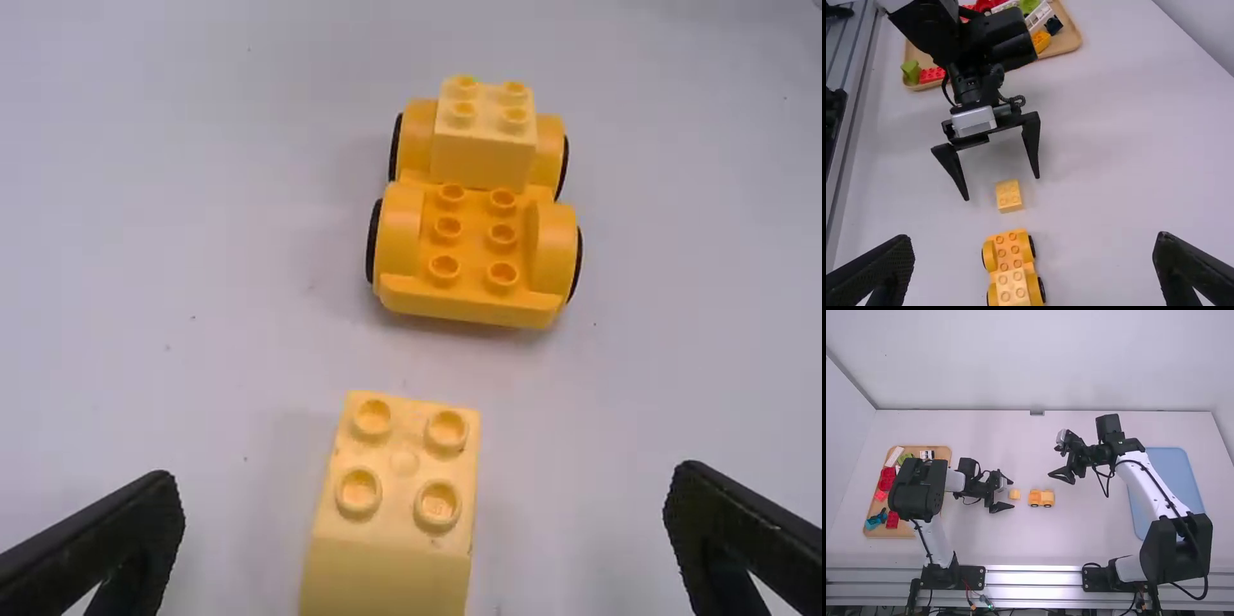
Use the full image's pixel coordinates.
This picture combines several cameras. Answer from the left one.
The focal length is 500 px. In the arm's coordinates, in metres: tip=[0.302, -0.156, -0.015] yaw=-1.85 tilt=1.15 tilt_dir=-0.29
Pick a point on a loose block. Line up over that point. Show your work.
Loose block: at (392, 553)
Going straight down, the gripper lands at: (424, 501)
Error right in the image ≈ -0.006 m
Error up in the image ≈ -0.009 m
Image right, in the arm's axes = (cos(yaw), sin(yaw)) = (cos(-1.85), sin(-1.85)) = (-0.276, -0.961)
Image up, in the arm's axes = (-sin(yaw), cos(yaw)) = (0.961, -0.276)
Move = error right × image right + error up × image up = -0.006 × (-0.276, -0.961) + (-0.009) × (0.961, -0.276) = (-0.007, 0.008) m
Goal = tip + move = (0.302, -0.156) + (-0.007, 0.008) = (0.295, -0.148) m
Length of the move = √((-0.007)² + 0.008²) = 0.011 m
Lined up already (within 0.02 m)? 0.011 < 0.02, so yes
